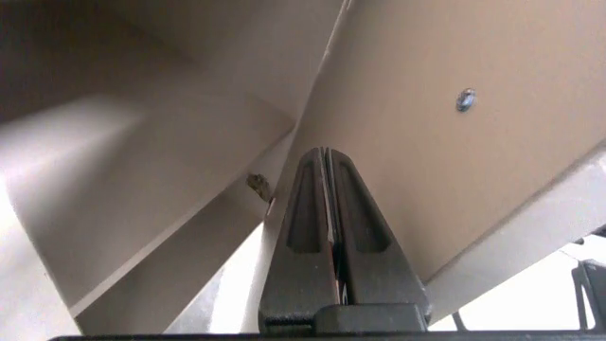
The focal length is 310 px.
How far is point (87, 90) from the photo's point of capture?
337mm

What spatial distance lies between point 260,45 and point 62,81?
0.243 metres

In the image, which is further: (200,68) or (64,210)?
(200,68)

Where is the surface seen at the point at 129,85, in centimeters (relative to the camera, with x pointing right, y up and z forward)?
(-21.0, 10.9, 37.3)

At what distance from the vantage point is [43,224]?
0.221 metres

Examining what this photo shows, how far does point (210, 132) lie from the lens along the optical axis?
0.377 meters

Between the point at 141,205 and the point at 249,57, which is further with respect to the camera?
the point at 249,57

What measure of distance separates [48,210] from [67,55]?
0.240 meters

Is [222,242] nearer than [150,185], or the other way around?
[150,185]

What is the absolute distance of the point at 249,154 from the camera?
0.382 metres

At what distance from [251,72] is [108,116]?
215mm

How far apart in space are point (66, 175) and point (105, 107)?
4.16 inches

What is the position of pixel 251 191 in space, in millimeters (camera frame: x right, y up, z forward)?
(-98, -33, 603)

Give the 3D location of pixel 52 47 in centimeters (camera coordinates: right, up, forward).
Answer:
(-30.1, 15.4, 36.8)

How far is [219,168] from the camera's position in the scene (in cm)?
34.2

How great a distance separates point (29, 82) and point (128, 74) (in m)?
0.104

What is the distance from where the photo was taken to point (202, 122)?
0.381 m

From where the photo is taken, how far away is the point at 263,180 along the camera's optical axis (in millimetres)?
575

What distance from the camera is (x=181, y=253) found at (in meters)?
0.506

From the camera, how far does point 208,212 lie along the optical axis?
1.907 ft

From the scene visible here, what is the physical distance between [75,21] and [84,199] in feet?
1.103
